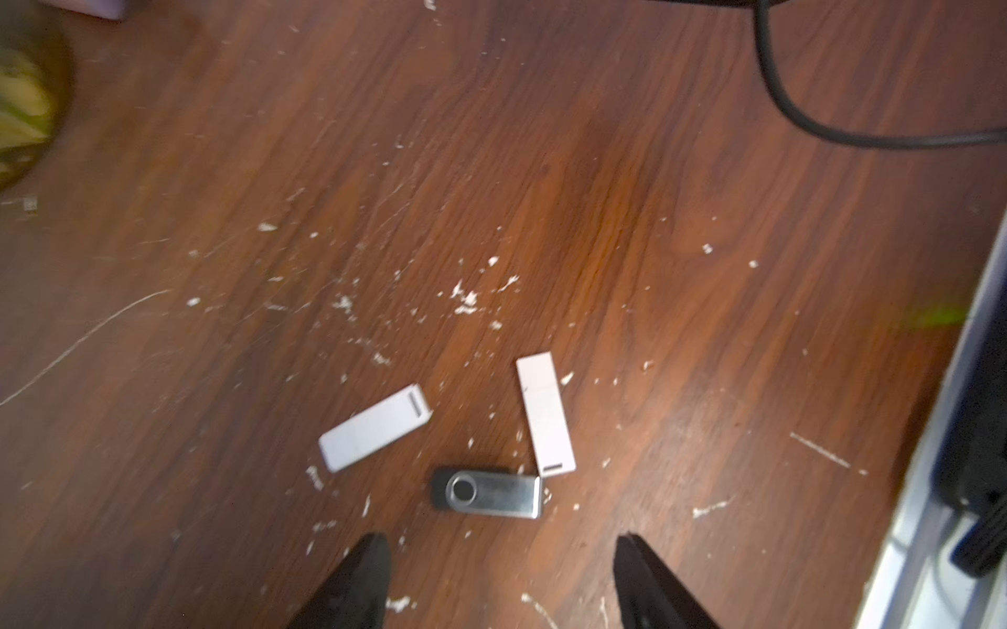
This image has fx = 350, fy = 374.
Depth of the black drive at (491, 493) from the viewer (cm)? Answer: 17.2
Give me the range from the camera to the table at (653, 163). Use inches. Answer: 8.1
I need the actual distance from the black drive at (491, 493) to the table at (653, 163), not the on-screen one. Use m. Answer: 0.193
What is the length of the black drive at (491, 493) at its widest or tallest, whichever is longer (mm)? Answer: 56
